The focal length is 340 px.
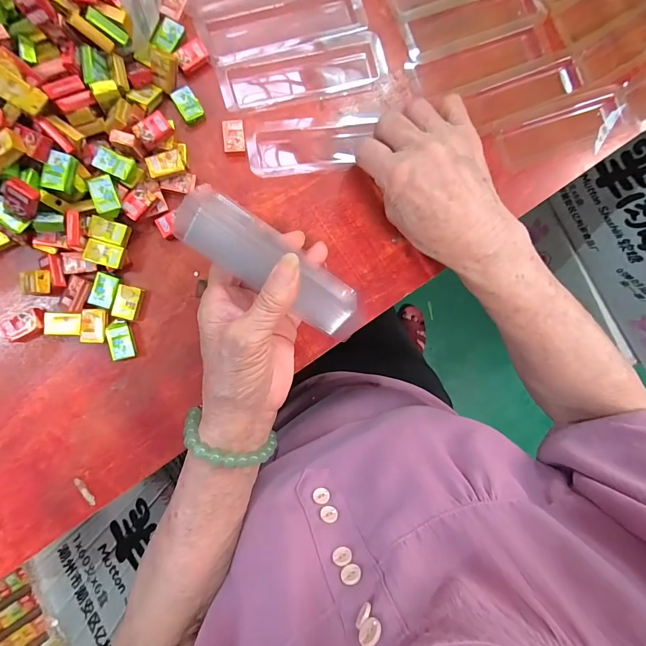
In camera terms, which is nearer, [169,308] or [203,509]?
[203,509]

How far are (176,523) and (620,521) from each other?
0.907 feet

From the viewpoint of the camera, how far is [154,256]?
0.894 feet

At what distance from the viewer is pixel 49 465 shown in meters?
0.262

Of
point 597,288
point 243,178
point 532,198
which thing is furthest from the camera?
point 597,288

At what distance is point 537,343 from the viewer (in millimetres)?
265

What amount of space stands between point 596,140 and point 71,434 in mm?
525

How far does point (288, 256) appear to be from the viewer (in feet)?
0.676

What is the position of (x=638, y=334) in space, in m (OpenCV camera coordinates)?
(0.648, 0.023, 0.705)

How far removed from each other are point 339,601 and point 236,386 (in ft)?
0.453

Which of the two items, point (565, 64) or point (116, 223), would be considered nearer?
point (116, 223)

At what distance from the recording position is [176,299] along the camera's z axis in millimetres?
275

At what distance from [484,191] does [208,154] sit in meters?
0.216

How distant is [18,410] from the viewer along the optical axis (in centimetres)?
26.0

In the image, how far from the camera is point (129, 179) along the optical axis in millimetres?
253

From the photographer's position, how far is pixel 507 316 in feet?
0.863

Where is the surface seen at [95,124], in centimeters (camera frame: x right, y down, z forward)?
(-16.4, -14.3, 24.8)

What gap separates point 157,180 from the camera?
0.266 metres

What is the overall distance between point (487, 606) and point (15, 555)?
325 mm

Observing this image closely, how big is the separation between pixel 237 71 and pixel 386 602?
0.379 m

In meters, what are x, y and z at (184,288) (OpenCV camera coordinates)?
(-0.111, -0.028, 0.276)

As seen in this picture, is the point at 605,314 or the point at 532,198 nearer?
the point at 532,198

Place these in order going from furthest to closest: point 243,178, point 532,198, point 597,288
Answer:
point 597,288 → point 532,198 → point 243,178
